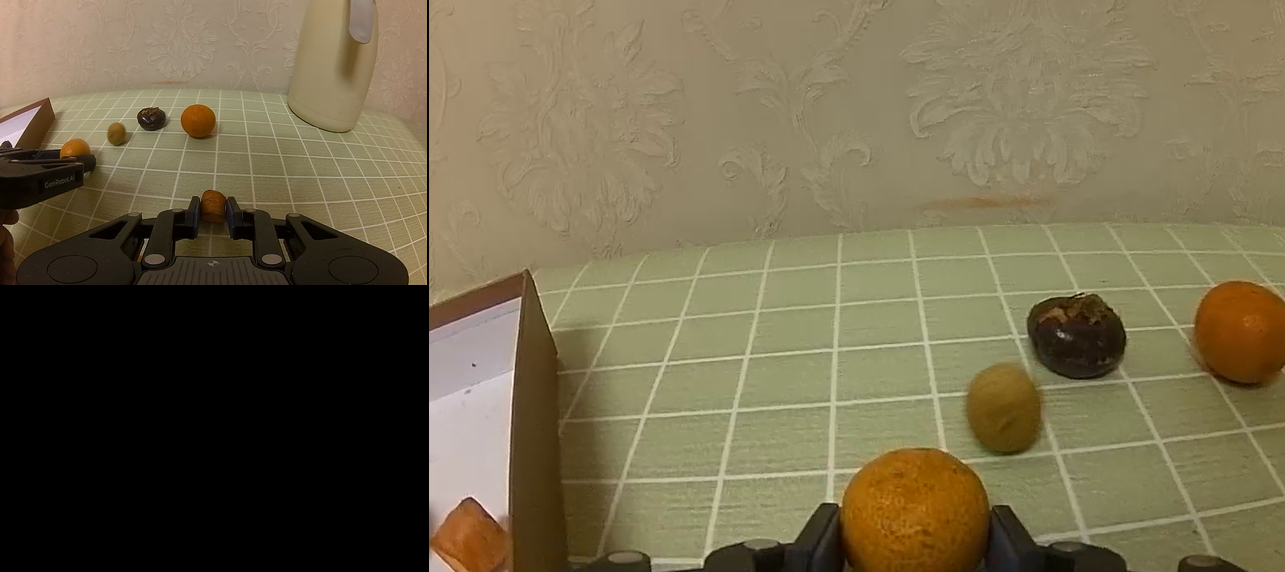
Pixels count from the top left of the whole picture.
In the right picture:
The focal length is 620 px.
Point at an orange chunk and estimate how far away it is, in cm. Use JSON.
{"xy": [469, 541], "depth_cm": 15.0}
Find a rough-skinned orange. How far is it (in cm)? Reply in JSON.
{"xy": [914, 515], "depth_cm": 13.5}
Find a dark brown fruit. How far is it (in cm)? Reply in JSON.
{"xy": [1077, 336], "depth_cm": 22.8}
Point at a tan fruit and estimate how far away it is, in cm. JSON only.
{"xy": [1004, 408], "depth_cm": 19.2}
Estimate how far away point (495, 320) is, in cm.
23.1
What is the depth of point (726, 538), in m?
0.179
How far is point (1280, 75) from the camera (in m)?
0.318
